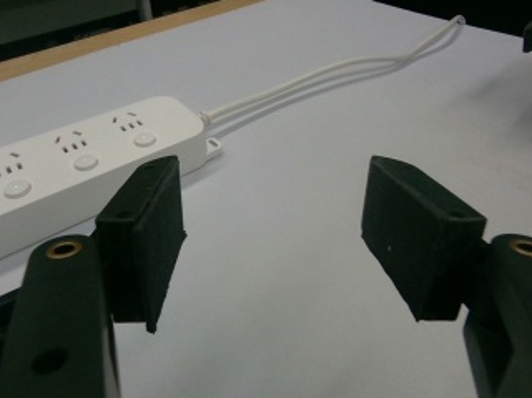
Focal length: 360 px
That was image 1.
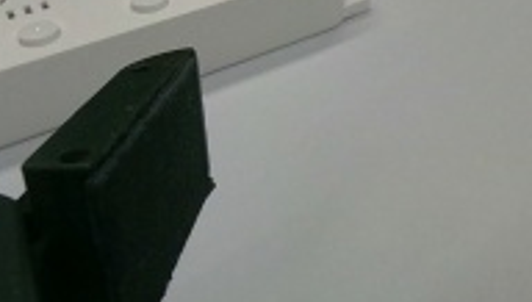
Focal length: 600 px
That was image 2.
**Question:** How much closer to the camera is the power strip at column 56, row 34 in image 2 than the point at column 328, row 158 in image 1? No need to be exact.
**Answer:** 60 millimetres

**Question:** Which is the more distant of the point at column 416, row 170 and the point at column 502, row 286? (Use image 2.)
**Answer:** The point at column 416, row 170

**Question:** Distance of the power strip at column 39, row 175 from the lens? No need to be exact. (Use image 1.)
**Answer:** Roughly 220 millimetres

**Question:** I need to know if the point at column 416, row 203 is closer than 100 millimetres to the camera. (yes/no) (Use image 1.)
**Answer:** Yes

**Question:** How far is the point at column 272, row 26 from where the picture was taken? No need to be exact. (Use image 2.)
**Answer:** Roughly 262 millimetres

